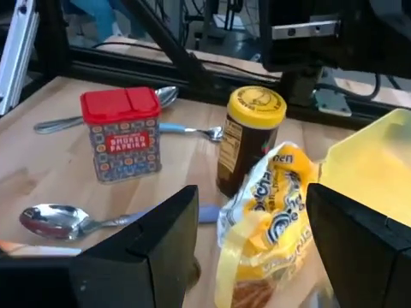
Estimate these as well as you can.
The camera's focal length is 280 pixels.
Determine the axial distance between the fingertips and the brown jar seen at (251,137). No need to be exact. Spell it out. thirteen centimetres
